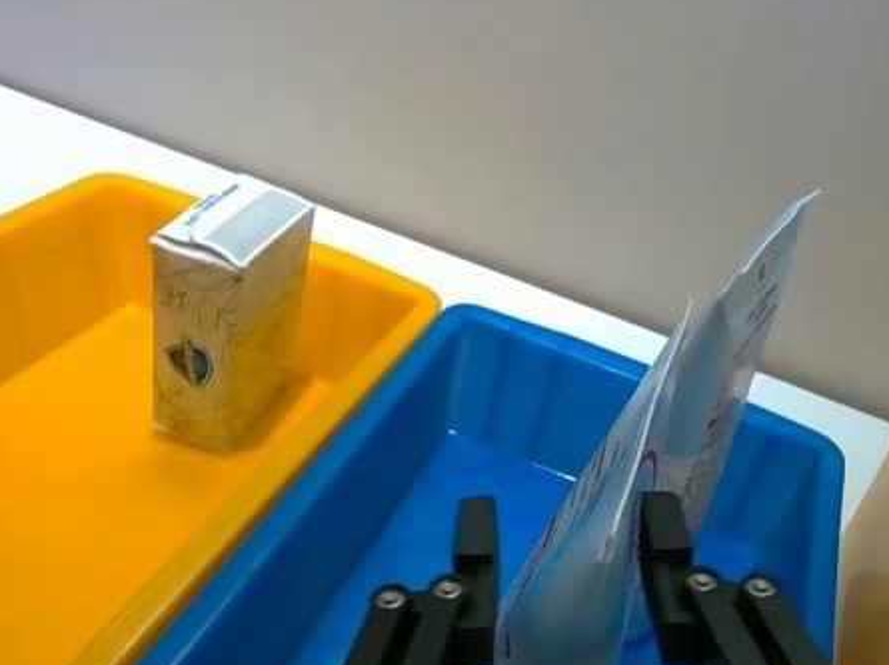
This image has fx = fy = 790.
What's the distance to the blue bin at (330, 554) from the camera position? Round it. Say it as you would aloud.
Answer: twenty-seven centimetres
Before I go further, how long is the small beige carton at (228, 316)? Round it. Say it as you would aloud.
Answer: eleven centimetres
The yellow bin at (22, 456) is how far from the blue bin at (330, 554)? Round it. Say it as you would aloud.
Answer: fourteen centimetres
